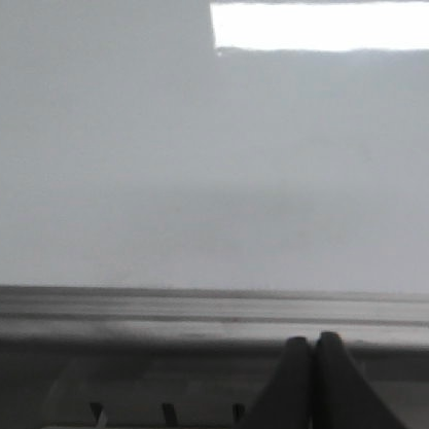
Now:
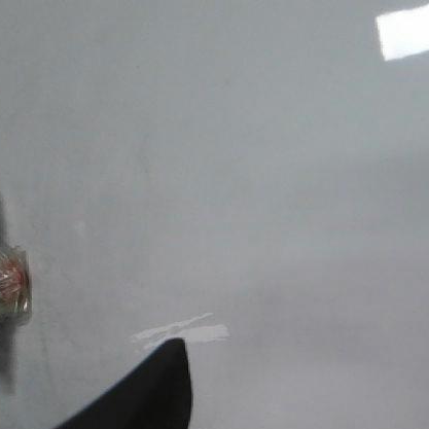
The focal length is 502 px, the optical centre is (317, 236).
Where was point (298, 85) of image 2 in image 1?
out of view
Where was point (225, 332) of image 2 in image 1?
out of view
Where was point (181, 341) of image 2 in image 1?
on the gripper
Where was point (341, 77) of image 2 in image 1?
out of view
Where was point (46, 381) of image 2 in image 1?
out of view
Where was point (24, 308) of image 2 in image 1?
out of view
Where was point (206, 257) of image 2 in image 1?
out of view
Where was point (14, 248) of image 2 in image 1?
out of view
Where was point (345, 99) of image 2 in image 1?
out of view
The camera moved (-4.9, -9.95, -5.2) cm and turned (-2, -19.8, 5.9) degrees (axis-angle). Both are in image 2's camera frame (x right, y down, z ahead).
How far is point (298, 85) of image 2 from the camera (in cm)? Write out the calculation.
Same point in image 1: out of view, so can't triangulate
Estimated depth ≈ 28.7 cm
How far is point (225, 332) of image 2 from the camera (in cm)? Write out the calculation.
Same point in image 1: out of view, so can't triangulate
Estimated depth ≈ 30.0 cm
